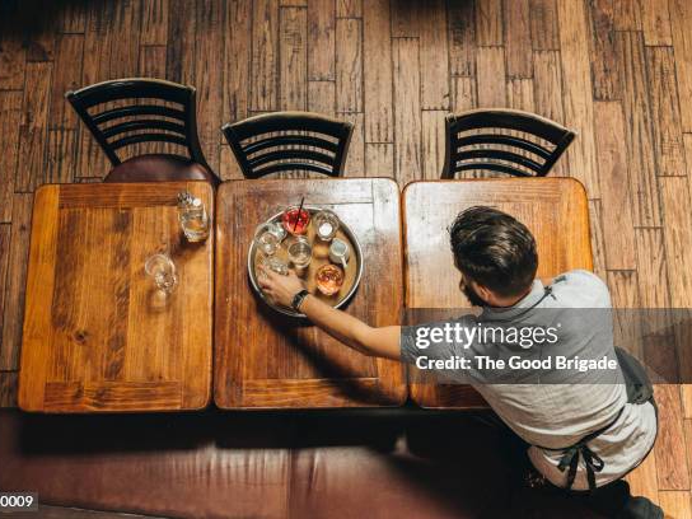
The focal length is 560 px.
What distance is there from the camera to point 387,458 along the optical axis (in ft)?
6.72

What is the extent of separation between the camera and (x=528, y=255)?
150cm

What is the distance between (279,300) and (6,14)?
2.65m

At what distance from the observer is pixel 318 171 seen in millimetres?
2429

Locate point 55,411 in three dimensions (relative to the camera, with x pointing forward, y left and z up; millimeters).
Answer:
(1813, 949, -496)

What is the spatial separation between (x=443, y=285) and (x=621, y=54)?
2106 millimetres

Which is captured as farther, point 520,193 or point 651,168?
point 651,168

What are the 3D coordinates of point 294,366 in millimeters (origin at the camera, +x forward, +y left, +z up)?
(1827, 168, -350)

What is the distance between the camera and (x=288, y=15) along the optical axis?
3127 millimetres

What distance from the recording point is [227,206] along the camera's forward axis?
195 cm

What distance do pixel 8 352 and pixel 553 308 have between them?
8.36 feet

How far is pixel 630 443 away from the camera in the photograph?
1742 mm

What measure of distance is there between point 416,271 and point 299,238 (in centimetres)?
41

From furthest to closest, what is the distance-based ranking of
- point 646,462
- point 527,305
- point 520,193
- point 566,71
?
point 566,71 → point 646,462 → point 520,193 → point 527,305

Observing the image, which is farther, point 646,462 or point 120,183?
point 646,462

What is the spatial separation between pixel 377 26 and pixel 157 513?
2.63 metres

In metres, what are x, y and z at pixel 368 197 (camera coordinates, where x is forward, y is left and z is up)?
(1.95, -0.08, 0.21)

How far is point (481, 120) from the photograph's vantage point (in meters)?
2.13

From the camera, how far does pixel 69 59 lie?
308cm

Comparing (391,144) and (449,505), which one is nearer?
(449,505)

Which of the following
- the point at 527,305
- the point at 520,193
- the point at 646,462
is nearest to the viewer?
the point at 527,305

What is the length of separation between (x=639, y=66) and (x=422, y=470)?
8.19 ft

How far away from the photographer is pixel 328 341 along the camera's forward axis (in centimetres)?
184
